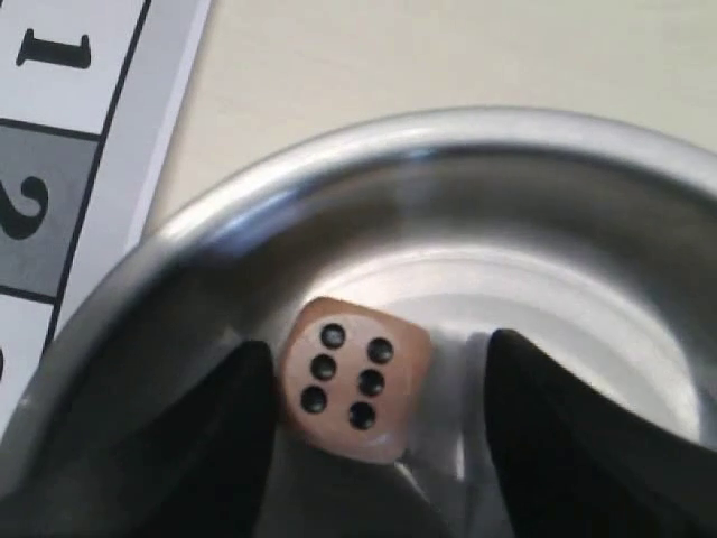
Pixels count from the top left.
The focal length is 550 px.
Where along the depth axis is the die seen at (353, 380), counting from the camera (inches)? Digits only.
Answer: 4.4
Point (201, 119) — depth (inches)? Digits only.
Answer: 5.9
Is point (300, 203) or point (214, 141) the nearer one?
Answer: point (300, 203)
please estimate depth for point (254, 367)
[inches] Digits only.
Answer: 4.0
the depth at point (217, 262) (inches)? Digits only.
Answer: 4.6
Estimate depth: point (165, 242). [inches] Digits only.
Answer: 4.4
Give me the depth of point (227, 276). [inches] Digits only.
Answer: 4.7
